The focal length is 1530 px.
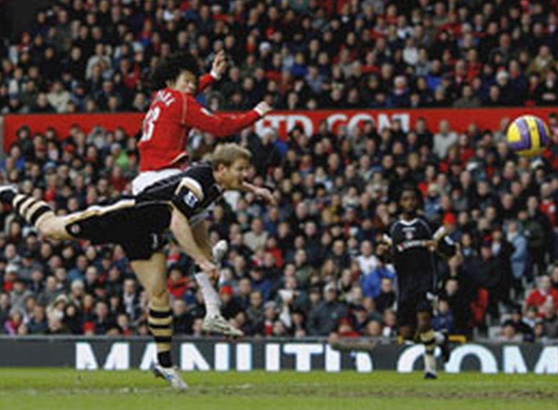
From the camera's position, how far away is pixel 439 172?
2453cm

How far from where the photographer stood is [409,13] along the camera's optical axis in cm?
2762

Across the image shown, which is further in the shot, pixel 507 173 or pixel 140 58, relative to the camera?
pixel 140 58

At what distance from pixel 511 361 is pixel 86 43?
12125 mm

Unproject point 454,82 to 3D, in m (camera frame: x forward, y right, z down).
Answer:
(26.37, 3.02, -2.11)

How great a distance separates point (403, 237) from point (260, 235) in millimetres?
6966

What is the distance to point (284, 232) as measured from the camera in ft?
78.5

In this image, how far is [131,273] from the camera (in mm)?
24189

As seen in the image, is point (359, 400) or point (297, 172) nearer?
point (359, 400)

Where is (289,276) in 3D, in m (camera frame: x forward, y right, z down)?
(22.88, 0.15, 1.07)

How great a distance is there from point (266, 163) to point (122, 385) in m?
11.6

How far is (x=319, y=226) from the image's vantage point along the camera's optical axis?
24.1m

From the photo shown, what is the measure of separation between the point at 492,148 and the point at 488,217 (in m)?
1.80

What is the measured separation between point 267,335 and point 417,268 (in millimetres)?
5054

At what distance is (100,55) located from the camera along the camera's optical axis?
28.6 metres

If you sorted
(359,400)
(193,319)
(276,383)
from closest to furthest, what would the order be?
(359,400) < (276,383) < (193,319)

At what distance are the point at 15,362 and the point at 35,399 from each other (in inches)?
350

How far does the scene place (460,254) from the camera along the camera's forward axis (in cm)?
2247

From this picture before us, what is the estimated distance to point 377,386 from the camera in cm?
1453

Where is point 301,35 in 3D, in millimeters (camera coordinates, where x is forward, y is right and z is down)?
(27749, 415, -3076)

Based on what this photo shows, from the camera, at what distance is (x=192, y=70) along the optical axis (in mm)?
14430

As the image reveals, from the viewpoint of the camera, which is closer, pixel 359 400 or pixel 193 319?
pixel 359 400

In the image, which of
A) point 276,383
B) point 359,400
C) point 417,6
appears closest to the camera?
point 359,400
